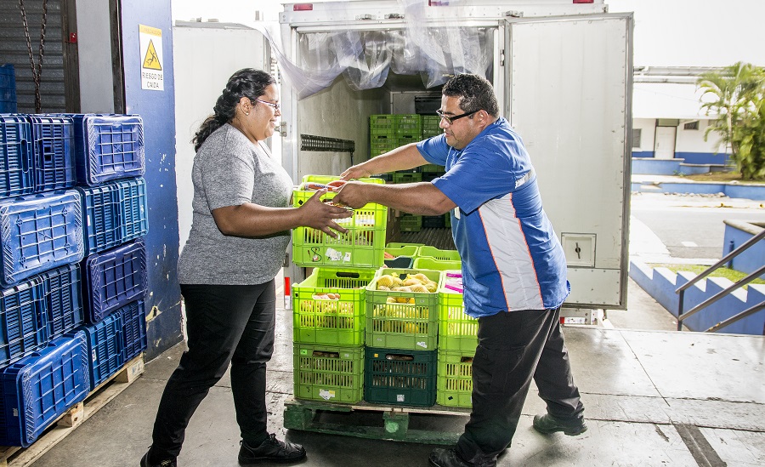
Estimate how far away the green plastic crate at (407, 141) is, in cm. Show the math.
Edge pixels: (397, 141), (420, 135)
True span ≈ 37.6 cm
Span in pixels = √((420 − 397)² + (141 − 135)²) = 24 px
Focal length ≈ 590 px
Distance = focal length × true span ÷ span in pixels = 590 × 37.6 ÷ 24 = 924.3 cm
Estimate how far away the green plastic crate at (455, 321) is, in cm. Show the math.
Edge pixels: (458, 293), (457, 351)
True span ≈ 34.3 cm
Span in pixels = √((458 − 457)² + (351 − 293)²) = 58 px
Distance = focal length × true span ÷ span in pixels = 590 × 34.3 ÷ 58 = 348.9 cm
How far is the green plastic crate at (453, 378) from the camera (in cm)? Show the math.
Edge pixels: (456, 350), (453, 407)
True span ≈ 34.3 cm
Span in pixels = √((456 − 453)² + (407 − 350)²) = 57 px
Distance = focal length × true span ÷ span in pixels = 590 × 34.3 ÷ 57 = 355.0 cm
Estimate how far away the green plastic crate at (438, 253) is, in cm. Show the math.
Edge pixels: (418, 250), (460, 257)
True span ≈ 36.7 cm
Span in pixels = √((460 − 418)² + (257 − 250)²) = 43 px
Distance = focal length × true span ÷ span in pixels = 590 × 36.7 ÷ 43 = 503.6 cm
